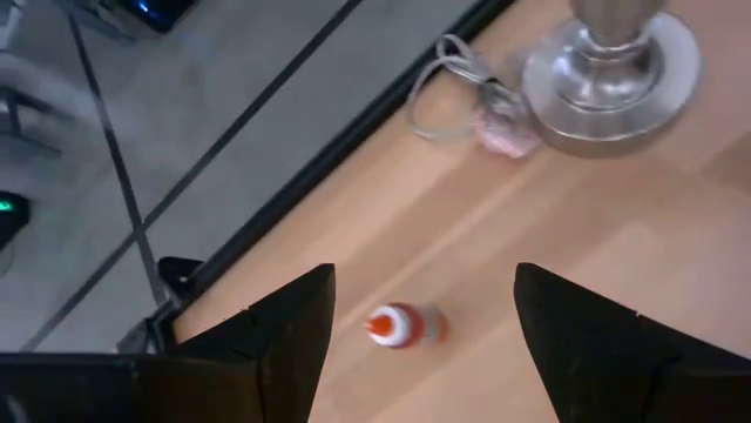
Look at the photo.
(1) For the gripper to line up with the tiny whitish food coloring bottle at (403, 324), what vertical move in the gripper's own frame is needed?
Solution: In the gripper frame, the tiny whitish food coloring bottle at (403, 324)'s up/down displacement from the approach line is 10.2 centimetres down.
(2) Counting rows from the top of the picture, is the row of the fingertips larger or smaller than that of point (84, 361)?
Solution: The row number is smaller for the fingertips.
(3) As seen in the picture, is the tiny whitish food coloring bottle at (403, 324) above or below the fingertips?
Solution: The tiny whitish food coloring bottle at (403, 324) appears below the fingertips in the picture.
